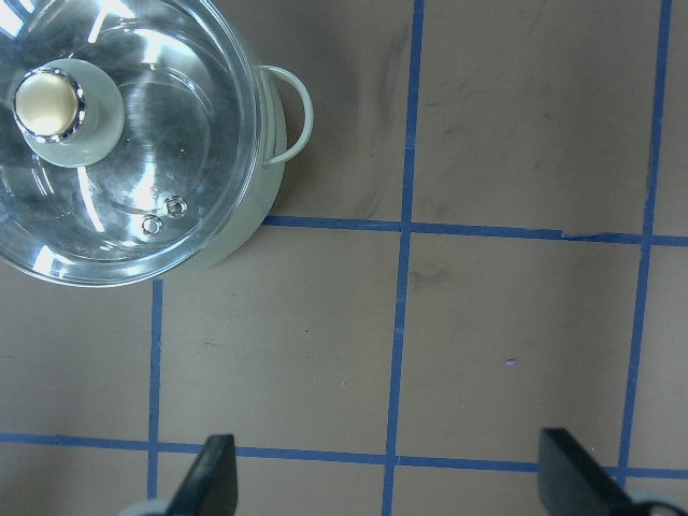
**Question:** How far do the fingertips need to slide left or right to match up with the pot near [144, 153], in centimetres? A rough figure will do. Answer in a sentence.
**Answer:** Measured sideways from the fingers, the position of the pot is 16 cm to the left.

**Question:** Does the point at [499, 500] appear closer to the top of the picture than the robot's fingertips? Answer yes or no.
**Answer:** No.

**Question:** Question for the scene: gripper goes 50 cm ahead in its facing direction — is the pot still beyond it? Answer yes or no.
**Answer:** no

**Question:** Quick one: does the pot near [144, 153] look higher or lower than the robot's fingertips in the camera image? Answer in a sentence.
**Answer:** The pot near [144, 153] is higher in the camera image.

